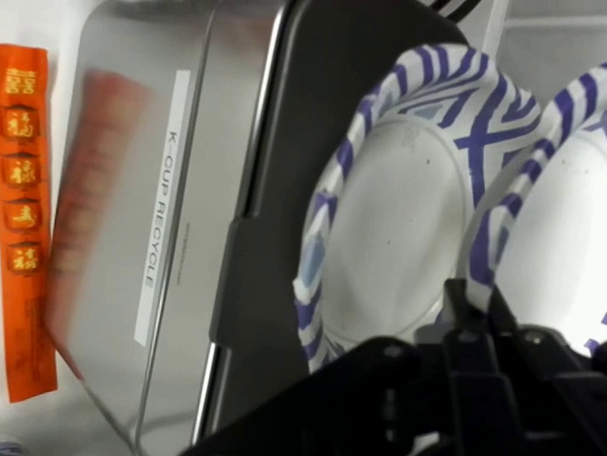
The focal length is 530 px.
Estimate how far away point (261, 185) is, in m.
0.184
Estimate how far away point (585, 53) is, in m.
0.390
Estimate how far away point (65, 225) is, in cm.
32.3
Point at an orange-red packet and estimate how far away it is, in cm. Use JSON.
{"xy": [19, 69], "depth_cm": 29.8}
